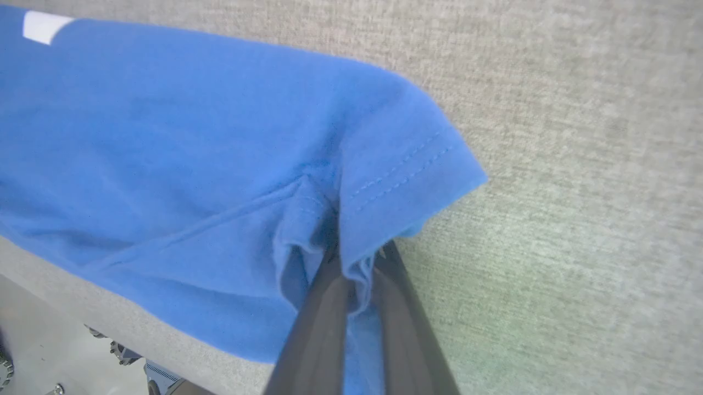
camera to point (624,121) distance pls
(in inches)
The depth is 2.8 inches.
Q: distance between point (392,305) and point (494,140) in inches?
It's about 2.2 inches.
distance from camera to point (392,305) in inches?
Point (392,305) sits about 2.7 inches away.
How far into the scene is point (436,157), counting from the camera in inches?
3.0 inches, roughly.
